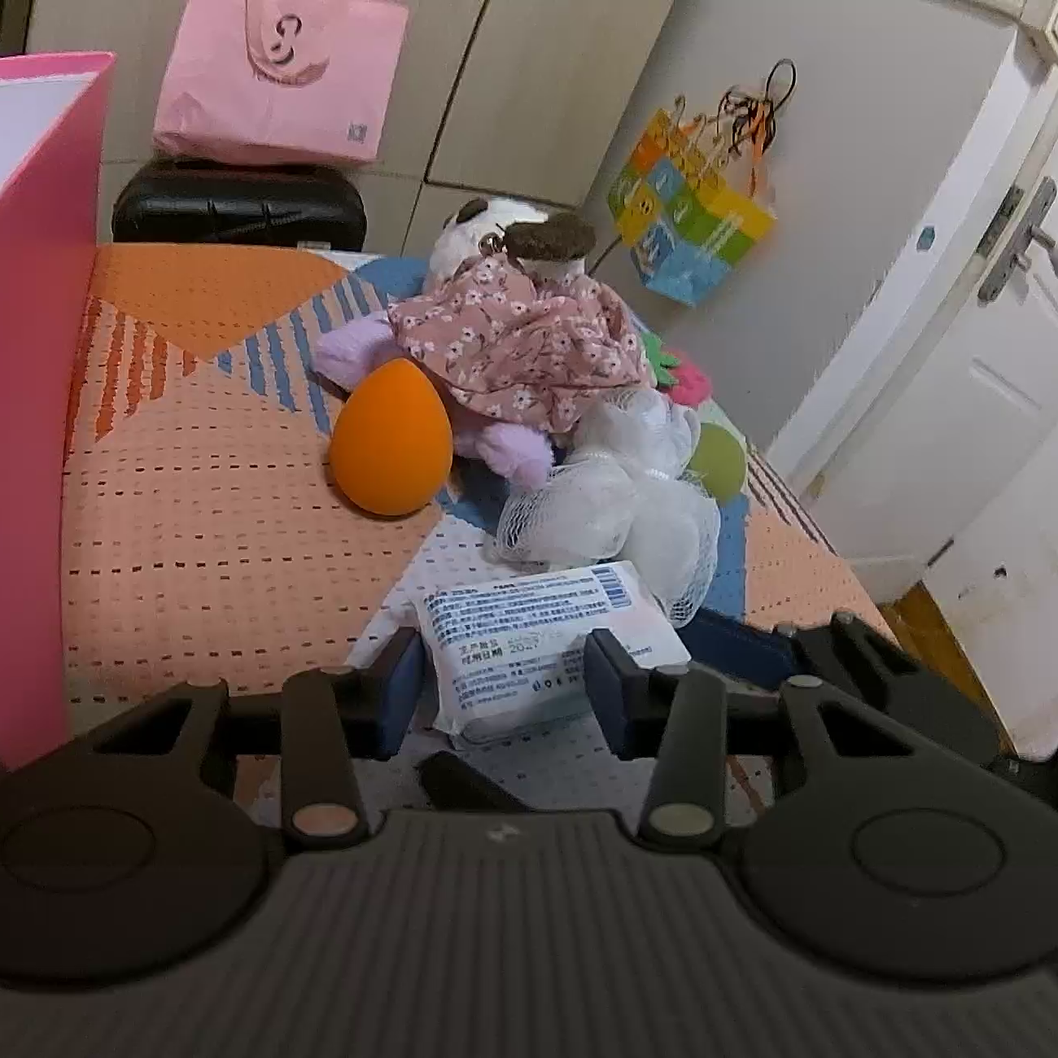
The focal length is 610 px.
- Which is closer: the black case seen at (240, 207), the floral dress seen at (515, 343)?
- It's the floral dress.
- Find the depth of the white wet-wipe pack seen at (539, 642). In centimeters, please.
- 15.1 centimeters, roughly.
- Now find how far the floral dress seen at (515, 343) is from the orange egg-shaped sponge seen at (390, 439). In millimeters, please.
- The distance is about 50 millimeters.
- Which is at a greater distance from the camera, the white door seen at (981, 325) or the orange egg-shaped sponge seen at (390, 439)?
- I'd go with the white door.
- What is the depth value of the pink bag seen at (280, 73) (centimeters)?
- Around 61.2 centimeters.
